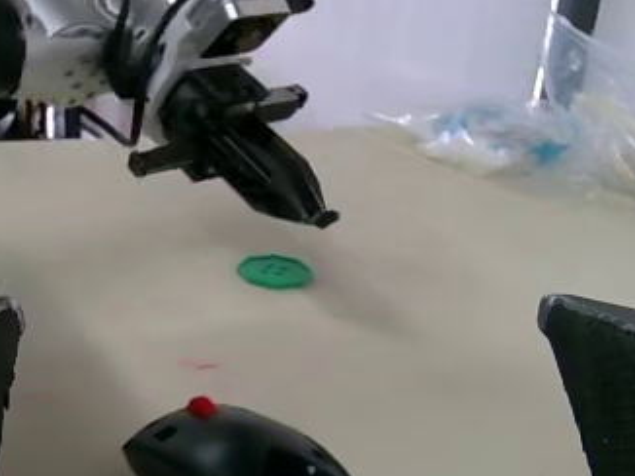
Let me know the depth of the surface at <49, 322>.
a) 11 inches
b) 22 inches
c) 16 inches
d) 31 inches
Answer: c)
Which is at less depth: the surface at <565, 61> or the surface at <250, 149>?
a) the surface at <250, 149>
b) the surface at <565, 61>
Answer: a)
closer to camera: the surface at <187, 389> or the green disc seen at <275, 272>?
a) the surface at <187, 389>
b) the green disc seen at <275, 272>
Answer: a)
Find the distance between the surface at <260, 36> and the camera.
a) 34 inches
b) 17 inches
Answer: b)
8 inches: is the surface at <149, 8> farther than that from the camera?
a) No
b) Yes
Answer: b)
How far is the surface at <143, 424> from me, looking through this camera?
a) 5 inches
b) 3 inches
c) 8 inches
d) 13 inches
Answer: d)
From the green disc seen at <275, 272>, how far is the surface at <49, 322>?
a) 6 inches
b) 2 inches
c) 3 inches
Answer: a)
